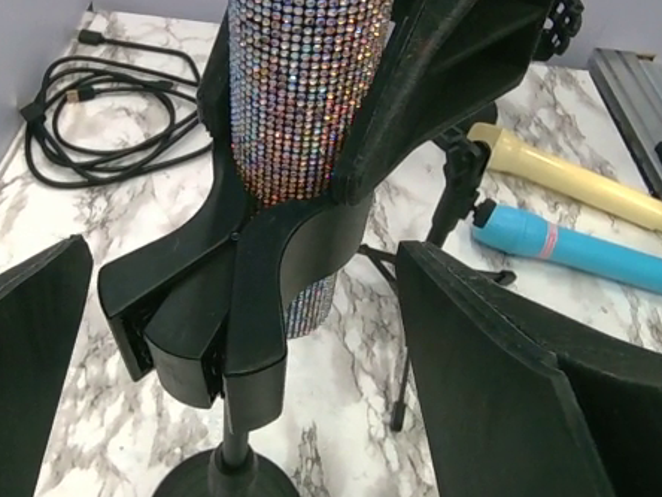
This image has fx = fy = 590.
Could you tell me how far to the left or right the clip at <224, 318> is from the fingers (meters)?
left by 0.004
At what distance from the camera does the clip at <224, 318> appear (meters)?
0.136
